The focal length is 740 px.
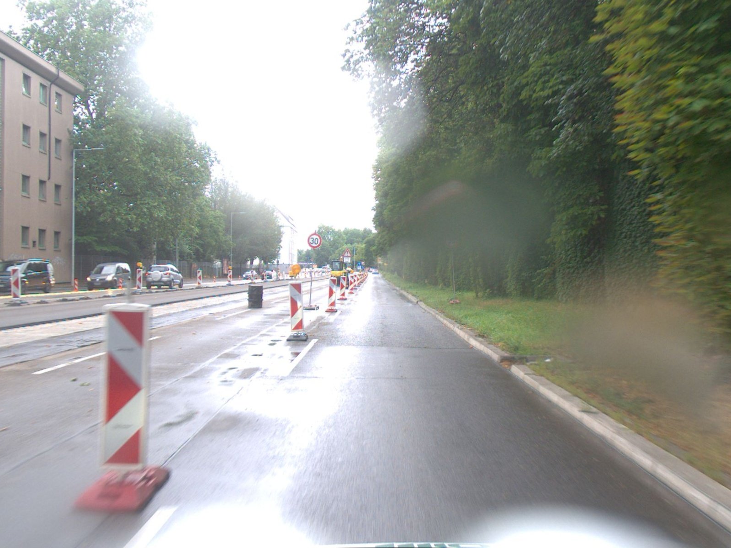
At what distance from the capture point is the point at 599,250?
23.0m

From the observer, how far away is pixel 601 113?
18.6 metres

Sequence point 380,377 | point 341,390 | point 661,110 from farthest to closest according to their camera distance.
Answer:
point 380,377, point 341,390, point 661,110

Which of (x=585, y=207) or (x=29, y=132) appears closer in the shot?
(x=585, y=207)

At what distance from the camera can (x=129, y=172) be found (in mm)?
66242

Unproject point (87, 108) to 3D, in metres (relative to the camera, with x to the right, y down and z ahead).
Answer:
(-26.64, -15.14, 71.82)

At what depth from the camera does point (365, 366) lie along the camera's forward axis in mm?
11816

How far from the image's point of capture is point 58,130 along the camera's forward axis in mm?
62064

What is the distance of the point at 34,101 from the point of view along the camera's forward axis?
5762 centimetres

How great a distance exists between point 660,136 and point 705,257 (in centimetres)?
151

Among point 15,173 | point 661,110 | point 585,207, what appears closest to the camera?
point 661,110

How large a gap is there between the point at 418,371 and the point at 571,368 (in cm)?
233

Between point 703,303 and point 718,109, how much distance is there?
189 centimetres

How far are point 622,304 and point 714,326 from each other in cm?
1322

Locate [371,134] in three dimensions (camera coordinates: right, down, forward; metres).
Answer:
(0.27, -5.80, 32.00)

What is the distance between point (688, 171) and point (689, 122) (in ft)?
3.36

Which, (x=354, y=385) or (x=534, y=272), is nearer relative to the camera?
(x=354, y=385)

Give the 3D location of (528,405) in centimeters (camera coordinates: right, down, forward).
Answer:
(190, 146, 853)

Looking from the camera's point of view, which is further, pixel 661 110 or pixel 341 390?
pixel 341 390

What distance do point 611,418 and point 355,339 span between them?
9997mm

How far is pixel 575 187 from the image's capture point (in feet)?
66.4

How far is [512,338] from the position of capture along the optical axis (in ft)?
44.9

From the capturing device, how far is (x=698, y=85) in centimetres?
701
